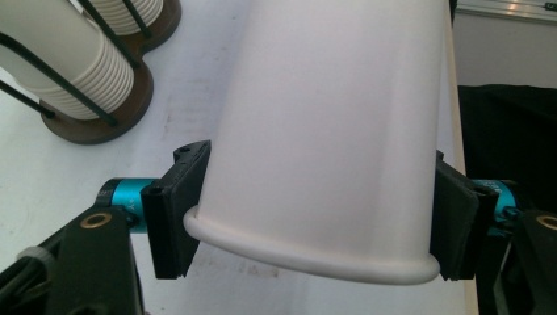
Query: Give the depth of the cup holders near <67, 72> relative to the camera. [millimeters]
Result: 212
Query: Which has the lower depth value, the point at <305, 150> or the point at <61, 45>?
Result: point at <305, 150>
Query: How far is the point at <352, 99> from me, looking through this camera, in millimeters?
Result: 74
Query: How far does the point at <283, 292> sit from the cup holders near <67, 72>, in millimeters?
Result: 232
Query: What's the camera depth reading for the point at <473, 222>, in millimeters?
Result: 75
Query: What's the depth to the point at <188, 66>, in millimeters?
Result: 292
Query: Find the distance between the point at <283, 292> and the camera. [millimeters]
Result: 216
